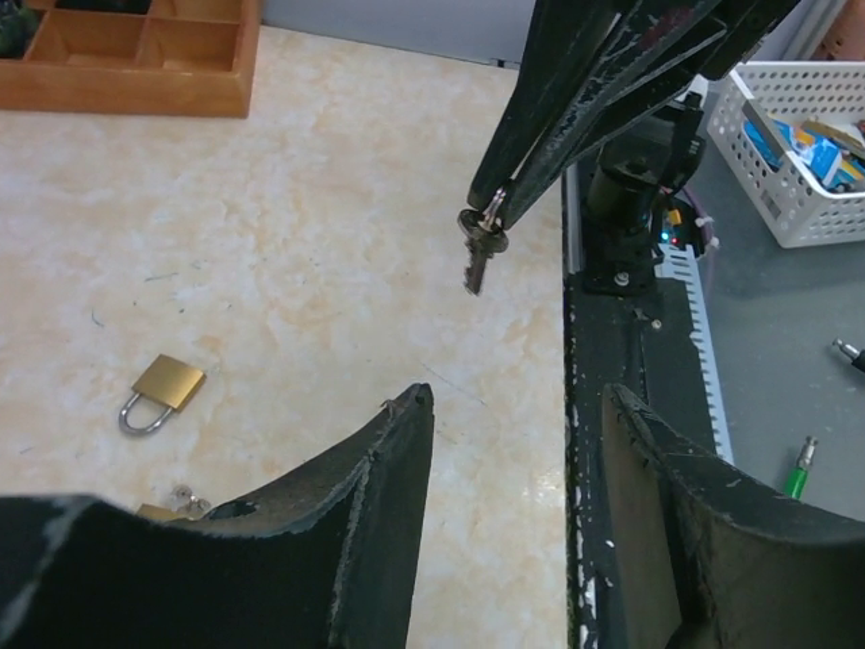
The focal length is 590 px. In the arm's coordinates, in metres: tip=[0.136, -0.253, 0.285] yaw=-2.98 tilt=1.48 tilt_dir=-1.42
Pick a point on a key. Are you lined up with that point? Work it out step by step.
Key: pixel (488, 242)
Going straight down, the gripper lands at: (471, 601)
Offset right in the picture ≈ -0.009 m, ignoring height (the point only appears right of the landing spot because of the viewpoint)
Offset up in the picture ≈ 0.035 m
Picture right, in the arm's axes = (cos(yaw), sin(yaw)) = (cos(-2.98), sin(-2.98)) = (-0.987, -0.161)
Picture up, in the arm's axes = (-sin(yaw), cos(yaw)) = (0.161, -0.987)
Move = offset right × picture right + offset up × picture up = -0.009 × (-0.987, -0.161) + 0.035 × (0.161, -0.987) = (0.015, -0.033) m
New position = tip + move = (0.136, -0.253) + (0.015, -0.033) = (0.151, -0.286) m
Distance to move = √(0.015² + (-0.033)²) = 0.036 m
Lined up (within 0.02 m)? 0.036 ≥ 0.02, so no
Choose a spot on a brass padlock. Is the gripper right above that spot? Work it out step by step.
Brass padlock: pixel (170, 381)
Going straight down, the gripper lands at: (471, 601)
Offset right in the picture ≈ -0.218 m
Offset up in the picture ≈ 0.131 m
Picture right, in the arm's axes = (cos(yaw), sin(yaw)) = (cos(-2.98), sin(-2.98)) = (-0.987, -0.161)
Picture up, in the arm's axes = (-sin(yaw), cos(yaw)) = (0.161, -0.987)
Move = offset right × picture right + offset up × picture up = -0.218 × (-0.987, -0.161) + 0.131 × (0.161, -0.987) = (0.236, -0.094) m
New position = tip + move = (0.136, -0.253) + (0.236, -0.094) = (0.372, -0.347) m
Distance to move = √(0.236² + (-0.094)²) = 0.254 m
Lined up (within 0.02 m)? 0.254 ≥ 0.02, so no
